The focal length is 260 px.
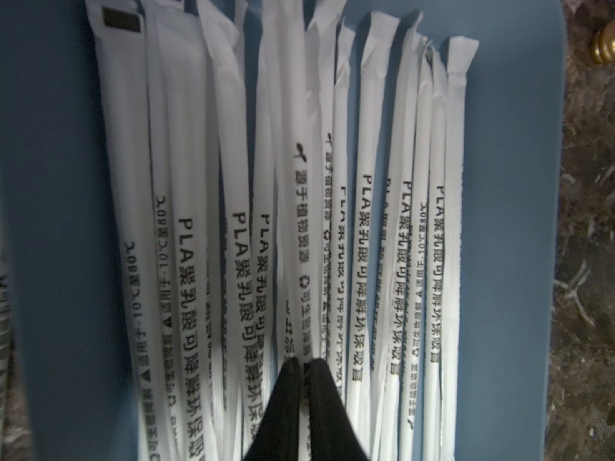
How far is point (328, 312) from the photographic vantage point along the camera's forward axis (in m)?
0.117

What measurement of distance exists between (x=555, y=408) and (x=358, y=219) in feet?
0.755

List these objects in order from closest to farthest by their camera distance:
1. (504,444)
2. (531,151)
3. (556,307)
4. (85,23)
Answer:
(85,23), (531,151), (504,444), (556,307)

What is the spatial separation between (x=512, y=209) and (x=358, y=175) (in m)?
0.074

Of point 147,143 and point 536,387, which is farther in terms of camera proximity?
point 536,387

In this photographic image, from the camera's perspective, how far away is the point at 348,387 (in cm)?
12.5

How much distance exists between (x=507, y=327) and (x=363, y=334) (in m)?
0.070

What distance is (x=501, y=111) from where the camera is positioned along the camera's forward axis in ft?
0.401

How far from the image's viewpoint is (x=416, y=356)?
0.136 meters

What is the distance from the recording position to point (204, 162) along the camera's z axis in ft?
0.300

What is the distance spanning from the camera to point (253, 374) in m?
0.100

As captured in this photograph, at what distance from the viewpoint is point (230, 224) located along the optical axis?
9.1 cm

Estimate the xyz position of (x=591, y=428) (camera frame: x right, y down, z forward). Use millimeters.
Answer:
(237, 154, 227)

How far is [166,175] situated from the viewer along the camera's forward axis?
88mm

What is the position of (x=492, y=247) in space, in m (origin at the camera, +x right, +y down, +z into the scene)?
(0.091, 0.008, 0.131)

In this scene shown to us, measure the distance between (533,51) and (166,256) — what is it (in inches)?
6.61

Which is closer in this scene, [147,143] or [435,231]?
[147,143]

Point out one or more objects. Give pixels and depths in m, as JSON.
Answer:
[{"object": "thin white straw", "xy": [302, 246], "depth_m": 0.100}]
